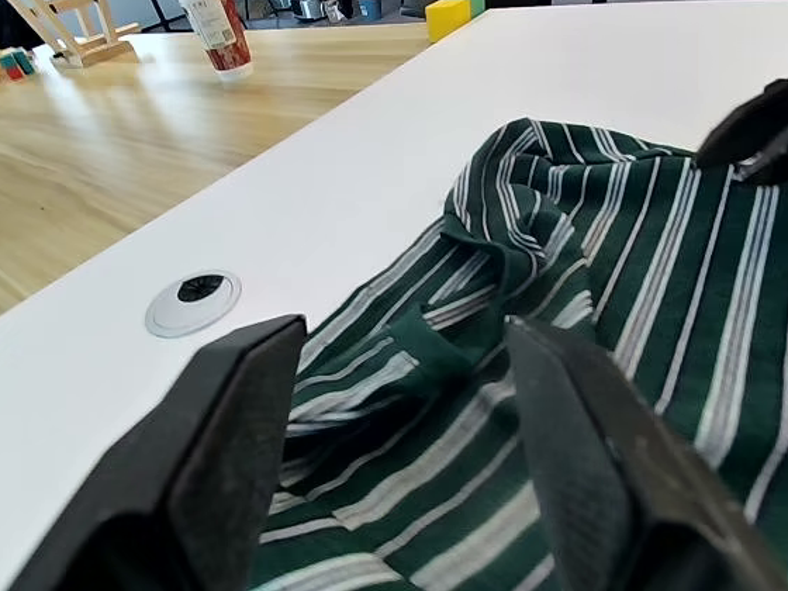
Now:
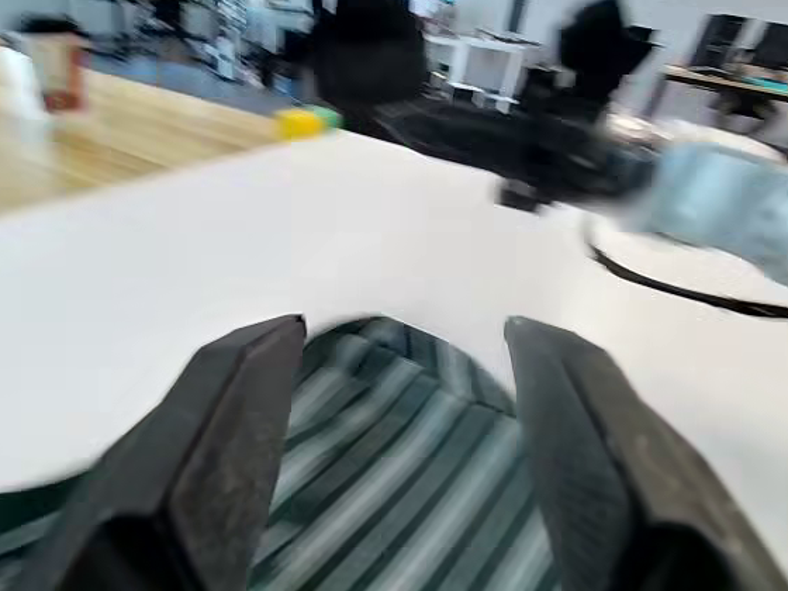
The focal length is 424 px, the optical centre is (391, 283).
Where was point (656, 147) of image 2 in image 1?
out of view
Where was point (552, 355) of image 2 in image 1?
on the gripper
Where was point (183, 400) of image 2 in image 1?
on the gripper
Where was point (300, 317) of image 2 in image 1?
on the gripper
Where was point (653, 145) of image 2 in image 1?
out of view
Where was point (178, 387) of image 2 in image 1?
on the gripper
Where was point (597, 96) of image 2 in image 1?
out of view
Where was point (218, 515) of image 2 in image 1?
on the gripper
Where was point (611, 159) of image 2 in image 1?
out of view
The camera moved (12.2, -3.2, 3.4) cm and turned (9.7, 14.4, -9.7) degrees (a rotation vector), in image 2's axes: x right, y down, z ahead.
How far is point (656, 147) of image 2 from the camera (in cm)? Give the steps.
In image 1: out of view, so can't triangulate
Estimated depth ≈ 23.1 cm
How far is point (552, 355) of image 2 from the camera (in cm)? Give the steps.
In image 1: it moves with the camera, so can't triangulate
Estimated depth ≈ 7.4 cm
